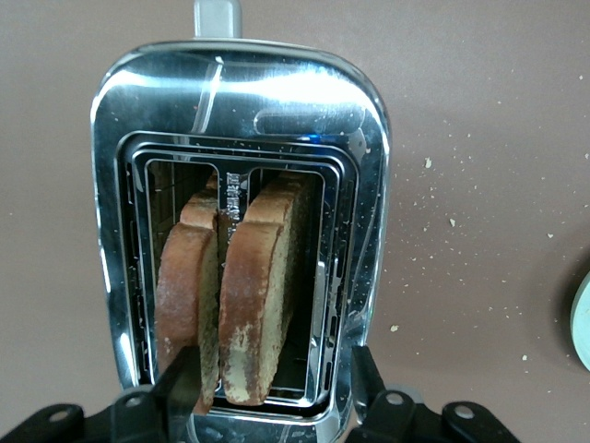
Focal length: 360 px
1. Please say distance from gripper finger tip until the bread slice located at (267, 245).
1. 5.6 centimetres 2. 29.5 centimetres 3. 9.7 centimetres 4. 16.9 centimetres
1.
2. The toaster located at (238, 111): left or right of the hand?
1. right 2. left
2.
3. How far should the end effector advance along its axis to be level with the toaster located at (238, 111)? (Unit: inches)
0.3 inches
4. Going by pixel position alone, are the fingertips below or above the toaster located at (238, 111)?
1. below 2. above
1.
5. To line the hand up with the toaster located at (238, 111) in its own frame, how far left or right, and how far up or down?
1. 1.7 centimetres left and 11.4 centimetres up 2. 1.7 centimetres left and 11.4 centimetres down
1.
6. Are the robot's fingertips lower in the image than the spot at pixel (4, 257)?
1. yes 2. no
1.
